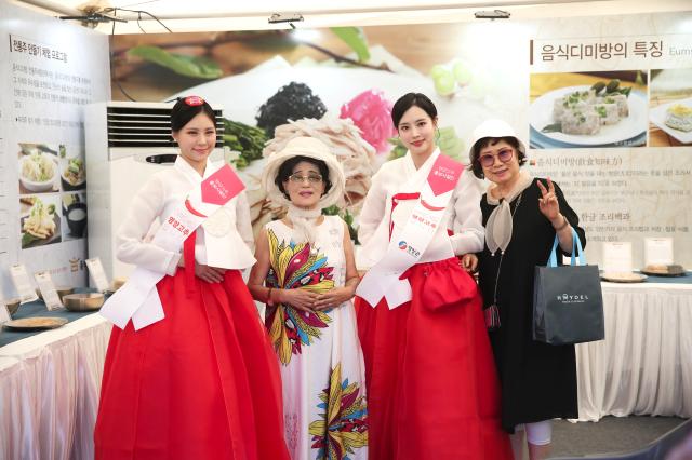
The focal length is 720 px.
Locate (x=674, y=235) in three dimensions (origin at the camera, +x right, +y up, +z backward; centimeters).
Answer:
(201, -4, -445)

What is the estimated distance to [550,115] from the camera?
4.48 m

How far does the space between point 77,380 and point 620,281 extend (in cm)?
293

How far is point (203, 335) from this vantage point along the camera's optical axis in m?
2.34

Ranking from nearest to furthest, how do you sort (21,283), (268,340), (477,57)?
(268,340), (21,283), (477,57)

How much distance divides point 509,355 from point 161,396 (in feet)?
4.00

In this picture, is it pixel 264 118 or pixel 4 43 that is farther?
pixel 264 118

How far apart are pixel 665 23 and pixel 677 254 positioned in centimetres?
140

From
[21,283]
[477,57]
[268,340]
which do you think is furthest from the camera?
[477,57]

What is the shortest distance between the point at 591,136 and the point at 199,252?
9.67ft

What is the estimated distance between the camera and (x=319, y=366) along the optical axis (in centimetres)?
255

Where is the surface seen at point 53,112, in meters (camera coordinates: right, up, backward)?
(-1.62, 0.65, -4.01)

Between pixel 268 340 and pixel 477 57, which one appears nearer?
pixel 268 340

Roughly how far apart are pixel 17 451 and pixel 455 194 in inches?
71.5

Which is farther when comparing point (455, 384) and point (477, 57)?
point (477, 57)

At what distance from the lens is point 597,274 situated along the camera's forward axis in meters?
2.53

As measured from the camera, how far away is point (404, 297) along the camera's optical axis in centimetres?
261

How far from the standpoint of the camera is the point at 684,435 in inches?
56.4

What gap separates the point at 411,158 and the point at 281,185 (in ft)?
1.63

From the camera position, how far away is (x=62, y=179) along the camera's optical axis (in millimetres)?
4098

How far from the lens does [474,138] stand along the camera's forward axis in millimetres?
2703

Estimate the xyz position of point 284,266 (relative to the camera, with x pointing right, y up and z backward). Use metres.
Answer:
(-0.22, -0.13, -2.58)

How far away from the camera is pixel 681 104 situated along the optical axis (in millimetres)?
4363
